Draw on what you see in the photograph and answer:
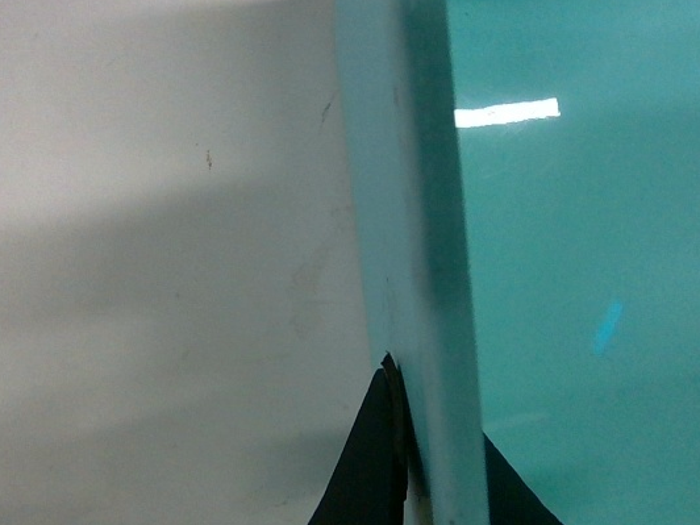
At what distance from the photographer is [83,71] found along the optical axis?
0.141 metres

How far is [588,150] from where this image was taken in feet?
0.467

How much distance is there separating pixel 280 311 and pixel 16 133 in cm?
8.3

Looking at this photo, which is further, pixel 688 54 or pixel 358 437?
pixel 688 54

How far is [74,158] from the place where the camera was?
0.141 meters

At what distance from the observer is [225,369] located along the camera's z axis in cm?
14.7

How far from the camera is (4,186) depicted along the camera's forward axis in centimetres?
14.0

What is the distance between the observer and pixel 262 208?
14.6 centimetres

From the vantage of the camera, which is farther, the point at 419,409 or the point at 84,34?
the point at 84,34

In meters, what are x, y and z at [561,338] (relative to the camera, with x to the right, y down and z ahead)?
(0.058, 0.021, 0.146)

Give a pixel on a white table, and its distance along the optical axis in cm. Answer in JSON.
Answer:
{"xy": [123, 273], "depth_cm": 14.3}

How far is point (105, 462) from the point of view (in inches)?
5.75

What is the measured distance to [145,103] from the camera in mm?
143

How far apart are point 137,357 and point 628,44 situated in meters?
0.157

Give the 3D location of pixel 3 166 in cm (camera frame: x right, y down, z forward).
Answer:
(-9.0, -2.5, 13.9)

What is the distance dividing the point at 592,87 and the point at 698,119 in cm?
3.4

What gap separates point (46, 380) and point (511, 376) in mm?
125
